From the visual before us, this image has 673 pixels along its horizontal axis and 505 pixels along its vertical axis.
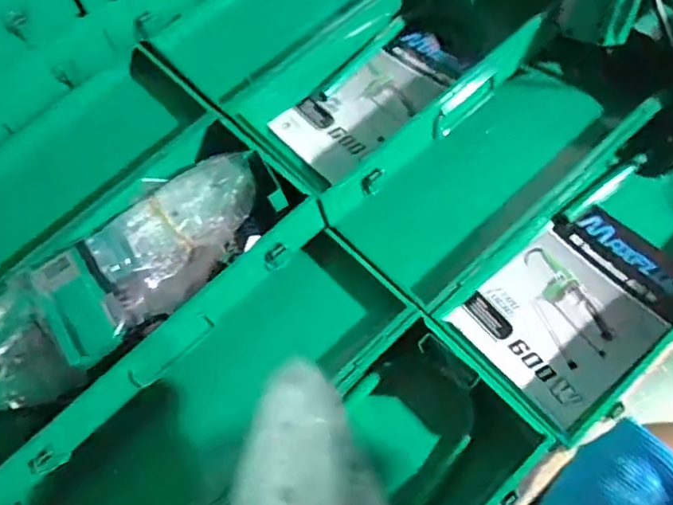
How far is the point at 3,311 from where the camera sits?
49.9 centimetres

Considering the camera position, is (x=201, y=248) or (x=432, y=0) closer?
(x=201, y=248)

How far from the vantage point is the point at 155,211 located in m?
0.560

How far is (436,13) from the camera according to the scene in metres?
0.635

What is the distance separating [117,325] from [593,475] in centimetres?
38.2

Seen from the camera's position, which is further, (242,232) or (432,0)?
(432,0)

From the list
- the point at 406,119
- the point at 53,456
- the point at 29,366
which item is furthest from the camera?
the point at 406,119

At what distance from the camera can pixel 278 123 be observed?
63.0 cm

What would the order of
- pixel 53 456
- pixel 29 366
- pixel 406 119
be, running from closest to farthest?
pixel 53 456
pixel 29 366
pixel 406 119

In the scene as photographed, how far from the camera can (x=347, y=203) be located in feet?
1.854

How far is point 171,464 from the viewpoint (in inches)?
23.66

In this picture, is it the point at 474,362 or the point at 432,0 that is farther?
the point at 432,0

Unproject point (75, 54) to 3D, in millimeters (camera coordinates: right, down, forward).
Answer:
(-268, -203, 599)

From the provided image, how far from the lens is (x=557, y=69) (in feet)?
2.080

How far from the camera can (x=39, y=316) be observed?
49.6cm

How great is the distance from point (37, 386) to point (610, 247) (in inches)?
21.50

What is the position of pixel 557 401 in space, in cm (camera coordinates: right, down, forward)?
(19.4, 13.1, 52.2)

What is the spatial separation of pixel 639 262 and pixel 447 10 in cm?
32.2

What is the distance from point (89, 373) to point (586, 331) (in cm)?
45.5

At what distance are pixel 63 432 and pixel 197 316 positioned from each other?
139 millimetres

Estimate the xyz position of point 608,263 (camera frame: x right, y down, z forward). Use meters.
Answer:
(0.259, 0.010, 0.566)

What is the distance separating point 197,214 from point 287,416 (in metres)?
0.226

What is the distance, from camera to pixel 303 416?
40.3cm
